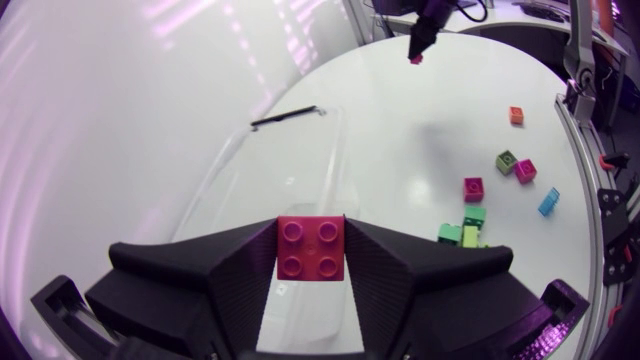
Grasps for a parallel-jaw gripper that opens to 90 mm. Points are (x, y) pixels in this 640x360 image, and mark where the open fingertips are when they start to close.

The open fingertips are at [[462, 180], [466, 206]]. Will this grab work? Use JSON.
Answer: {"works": true}

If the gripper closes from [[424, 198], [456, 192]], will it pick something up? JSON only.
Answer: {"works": false, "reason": "misses"}

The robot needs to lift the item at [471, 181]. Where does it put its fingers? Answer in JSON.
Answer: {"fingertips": [[456, 192], [487, 192]]}

